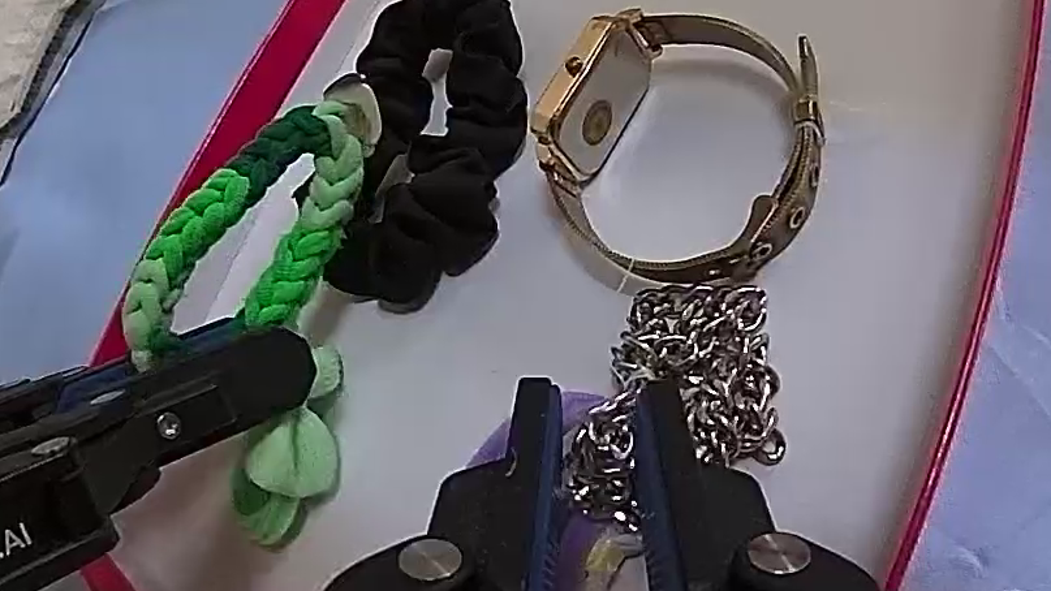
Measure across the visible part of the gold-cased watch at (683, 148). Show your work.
Physical size ≈ 5.9 cm
Opposite edges: (535, 136), (820, 160)
Size in pixels = √((820 - 535)² + (160 - 136)²) = 286 px
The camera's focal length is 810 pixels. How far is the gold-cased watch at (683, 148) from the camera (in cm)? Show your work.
Depth = focal length × physical size / size in pixels = 810 × 5.9 / 286 = 16.7 cm
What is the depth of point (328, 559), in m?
0.166
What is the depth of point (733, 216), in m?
0.160
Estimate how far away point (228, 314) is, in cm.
22.3
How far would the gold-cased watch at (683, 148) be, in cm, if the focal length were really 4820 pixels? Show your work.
Depth = focal length × physical size / size in pixels = 4820 × 5.9 / 286 = 99.4 cm
